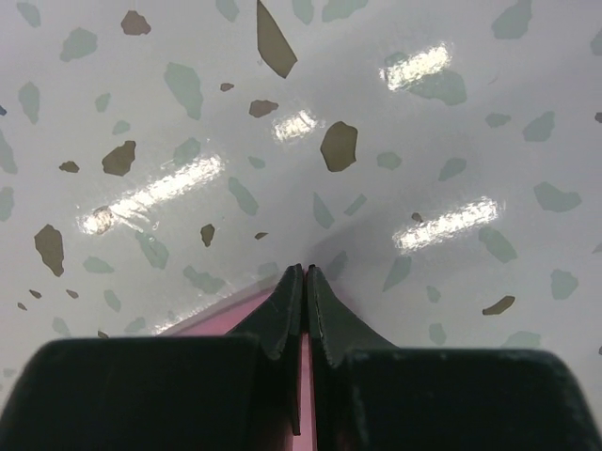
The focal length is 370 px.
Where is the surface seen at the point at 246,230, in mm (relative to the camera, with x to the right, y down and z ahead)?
(-26, 0, 158)

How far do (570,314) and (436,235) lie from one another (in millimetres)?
68

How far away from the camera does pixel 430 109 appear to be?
0.14 metres

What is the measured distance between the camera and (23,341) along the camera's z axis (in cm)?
18.8

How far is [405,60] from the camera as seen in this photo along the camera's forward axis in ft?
0.43

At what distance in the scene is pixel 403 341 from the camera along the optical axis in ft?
0.55

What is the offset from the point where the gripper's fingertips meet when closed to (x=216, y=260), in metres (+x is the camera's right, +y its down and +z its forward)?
(-0.039, -0.005, 0.014)

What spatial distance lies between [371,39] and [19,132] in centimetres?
14.9

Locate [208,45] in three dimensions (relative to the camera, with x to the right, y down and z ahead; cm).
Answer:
(-3.7, -6.9, 13.7)

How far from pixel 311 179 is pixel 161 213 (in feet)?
0.22

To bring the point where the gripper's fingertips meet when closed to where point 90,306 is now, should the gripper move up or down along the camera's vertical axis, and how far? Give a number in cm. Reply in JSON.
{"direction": "down", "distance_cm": 1.9}

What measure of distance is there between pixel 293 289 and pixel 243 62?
0.09 metres

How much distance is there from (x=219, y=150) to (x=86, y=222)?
0.07 meters

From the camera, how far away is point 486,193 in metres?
0.14

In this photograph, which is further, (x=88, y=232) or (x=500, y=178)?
(x=88, y=232)

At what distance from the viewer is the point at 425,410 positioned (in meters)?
0.03

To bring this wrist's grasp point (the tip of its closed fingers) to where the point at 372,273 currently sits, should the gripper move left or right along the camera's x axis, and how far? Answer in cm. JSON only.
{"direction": "right", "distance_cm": 2.9}

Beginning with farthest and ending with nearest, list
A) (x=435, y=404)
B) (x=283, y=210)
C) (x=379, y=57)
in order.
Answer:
1. (x=283, y=210)
2. (x=379, y=57)
3. (x=435, y=404)

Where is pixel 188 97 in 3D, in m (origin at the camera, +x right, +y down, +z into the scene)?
(-0.047, -0.052, 0.143)

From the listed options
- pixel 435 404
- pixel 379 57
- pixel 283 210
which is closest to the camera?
pixel 435 404

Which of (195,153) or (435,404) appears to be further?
(195,153)

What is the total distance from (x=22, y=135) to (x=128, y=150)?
0.155 feet

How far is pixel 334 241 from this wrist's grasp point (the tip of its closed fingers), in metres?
0.02

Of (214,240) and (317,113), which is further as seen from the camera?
(214,240)

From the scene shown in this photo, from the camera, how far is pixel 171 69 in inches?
5.54

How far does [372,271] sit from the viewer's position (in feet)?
0.52

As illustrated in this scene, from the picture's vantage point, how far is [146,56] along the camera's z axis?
0.460ft
